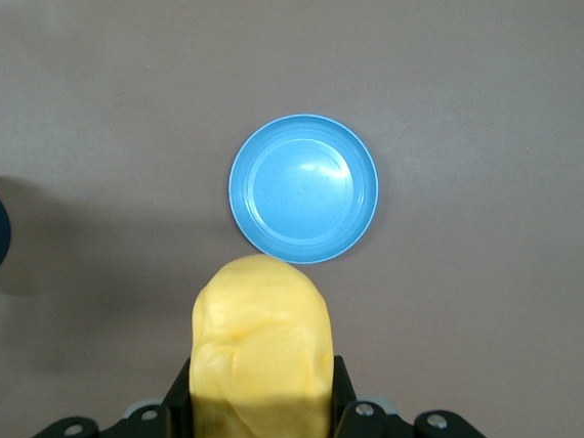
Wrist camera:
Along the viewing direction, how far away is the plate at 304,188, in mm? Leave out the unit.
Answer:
546
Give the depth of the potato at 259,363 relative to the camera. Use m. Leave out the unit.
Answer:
0.120
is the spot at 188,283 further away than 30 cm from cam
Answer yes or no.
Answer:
Yes
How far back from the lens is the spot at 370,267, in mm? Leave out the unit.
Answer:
557
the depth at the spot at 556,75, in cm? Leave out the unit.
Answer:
52.2
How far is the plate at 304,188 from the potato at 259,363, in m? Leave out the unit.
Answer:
0.435
